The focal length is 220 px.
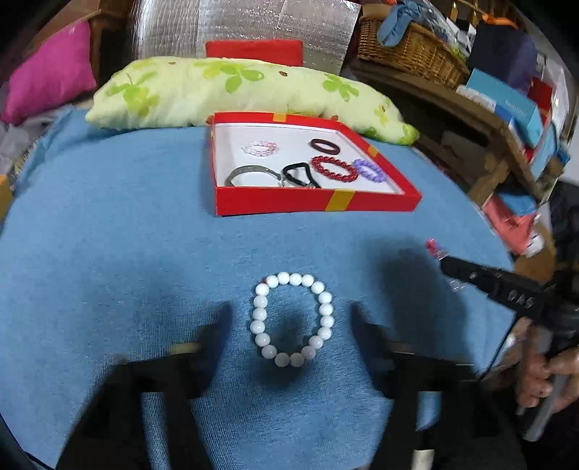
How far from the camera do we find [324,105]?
15.17 inches

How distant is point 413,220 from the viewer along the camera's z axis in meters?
0.268

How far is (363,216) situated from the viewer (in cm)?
24.4

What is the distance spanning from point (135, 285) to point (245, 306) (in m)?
0.089

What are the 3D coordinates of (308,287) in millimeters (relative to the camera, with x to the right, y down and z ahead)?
(15, 31, 170)

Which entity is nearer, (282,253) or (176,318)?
(176,318)

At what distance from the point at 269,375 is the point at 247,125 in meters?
0.396

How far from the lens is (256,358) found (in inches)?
5.13

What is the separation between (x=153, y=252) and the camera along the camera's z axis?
0.529ft

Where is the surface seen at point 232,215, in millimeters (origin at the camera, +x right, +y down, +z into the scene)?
(-54, -31, 203)

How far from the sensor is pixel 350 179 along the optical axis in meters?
0.281

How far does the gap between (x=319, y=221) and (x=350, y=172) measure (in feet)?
0.425

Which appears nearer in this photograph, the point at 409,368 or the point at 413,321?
the point at 409,368

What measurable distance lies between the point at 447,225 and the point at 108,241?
442 millimetres

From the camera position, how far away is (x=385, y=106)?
471 millimetres

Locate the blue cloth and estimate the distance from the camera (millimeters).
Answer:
(145, 253), 159 millimeters

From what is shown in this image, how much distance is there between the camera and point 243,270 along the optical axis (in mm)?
169

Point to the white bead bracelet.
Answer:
(292, 318)

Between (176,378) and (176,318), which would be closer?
(176,378)
